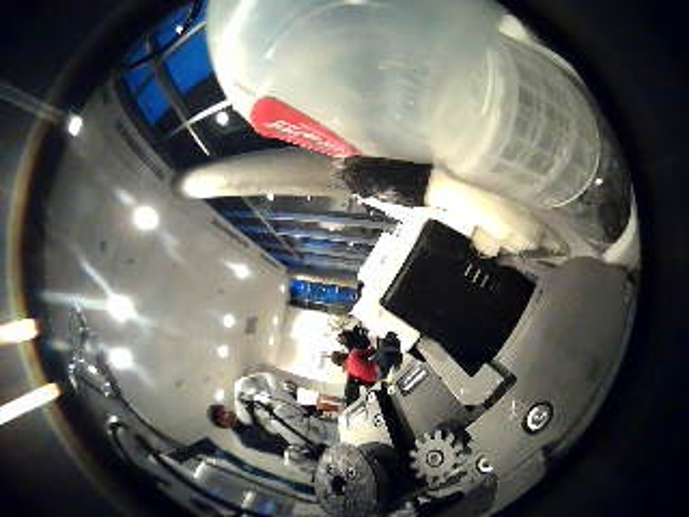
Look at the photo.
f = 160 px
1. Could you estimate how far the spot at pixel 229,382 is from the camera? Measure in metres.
Its depth is about 3.179 m.
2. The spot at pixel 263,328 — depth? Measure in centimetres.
Roughly 514.7 cm.
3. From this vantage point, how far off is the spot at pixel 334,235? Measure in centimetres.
It's about 450.8 cm away.
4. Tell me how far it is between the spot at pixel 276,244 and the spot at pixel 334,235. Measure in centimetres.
Roughly 217.3 cm in a straight line.
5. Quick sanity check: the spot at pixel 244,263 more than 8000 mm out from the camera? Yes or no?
no
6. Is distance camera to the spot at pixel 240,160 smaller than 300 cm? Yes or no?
yes
